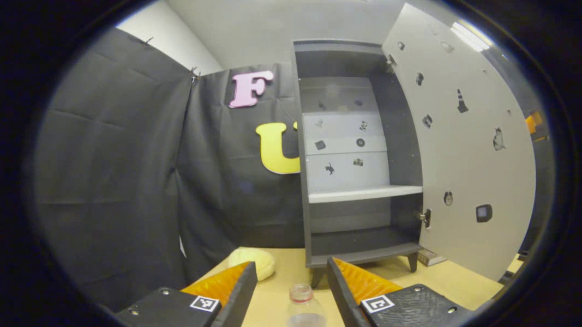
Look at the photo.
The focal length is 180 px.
camera range to the cabinet @ <358, 152>: 0.705 m.
the point at <165, 274> distance from lens: 0.523 m.
farthest of the point at <234, 143> and the point at <407, 259>: The point at <234, 143>.
further back: the point at <288, 78> or the point at <342, 226>: The point at <288, 78>.
